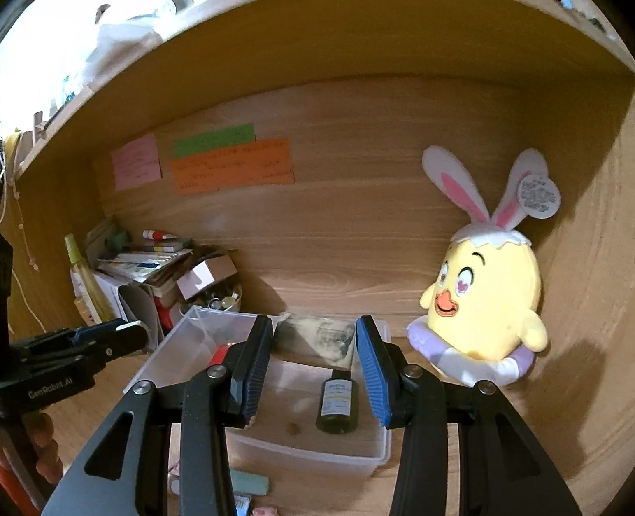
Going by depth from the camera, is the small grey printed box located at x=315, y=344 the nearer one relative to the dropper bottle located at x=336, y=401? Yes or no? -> Yes.
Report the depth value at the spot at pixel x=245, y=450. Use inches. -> 7.0 inches.
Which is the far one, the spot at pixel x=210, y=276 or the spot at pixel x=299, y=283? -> The spot at pixel x=299, y=283.
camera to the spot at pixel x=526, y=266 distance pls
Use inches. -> 7.2 inches.
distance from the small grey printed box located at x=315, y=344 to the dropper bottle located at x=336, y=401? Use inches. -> 5.6 inches.
